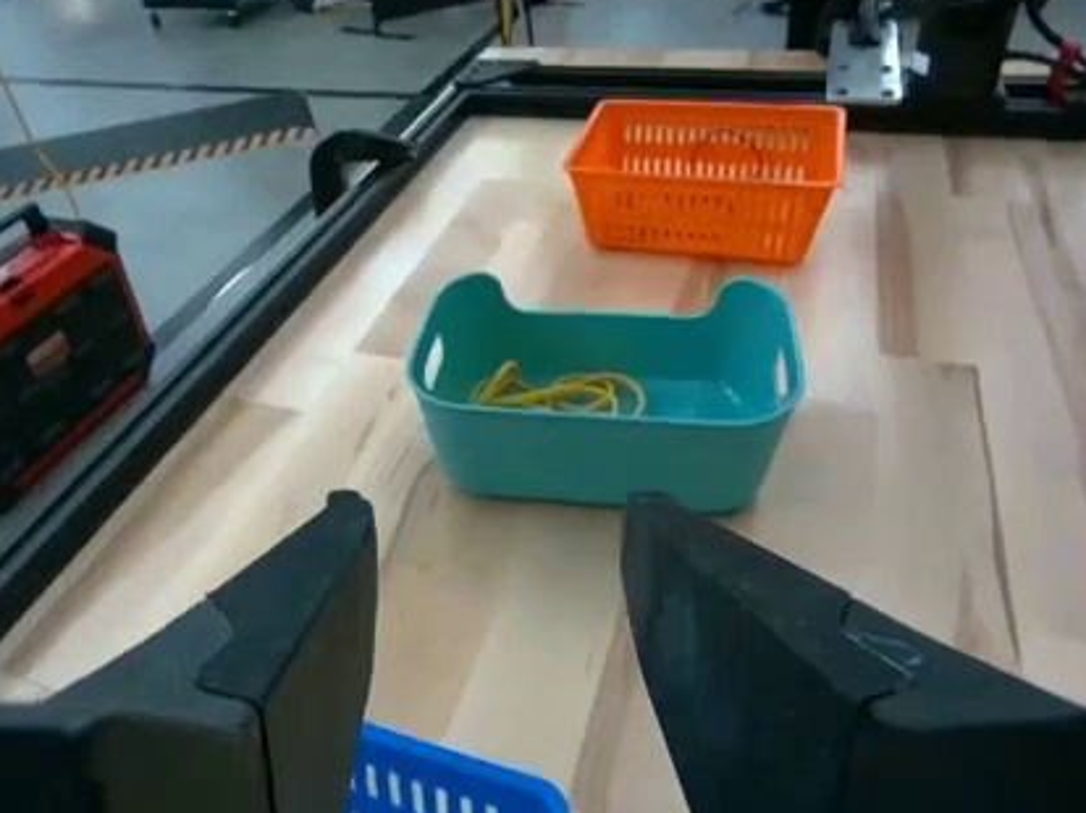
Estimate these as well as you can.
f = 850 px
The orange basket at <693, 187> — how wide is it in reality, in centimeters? About 14.3 centimeters.
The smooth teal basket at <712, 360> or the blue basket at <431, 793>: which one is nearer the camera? The blue basket.
